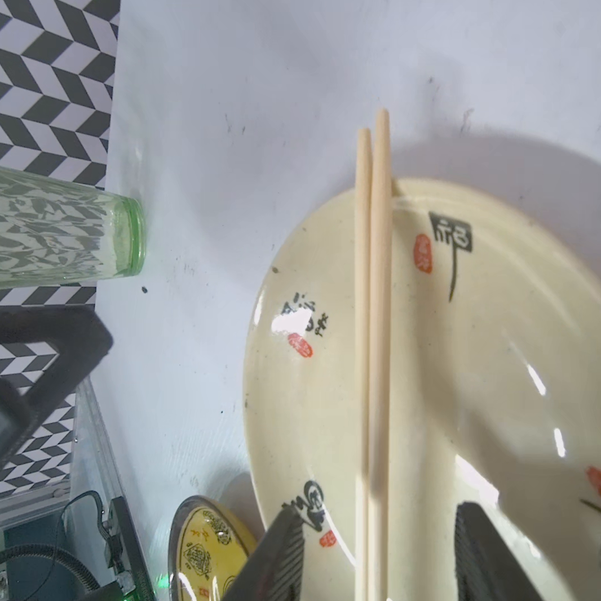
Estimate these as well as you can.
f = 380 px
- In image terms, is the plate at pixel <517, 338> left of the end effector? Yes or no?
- No.
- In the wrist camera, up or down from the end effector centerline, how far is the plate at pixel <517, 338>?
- 42 millimetres up.
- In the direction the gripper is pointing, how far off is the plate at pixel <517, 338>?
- 16 millimetres.
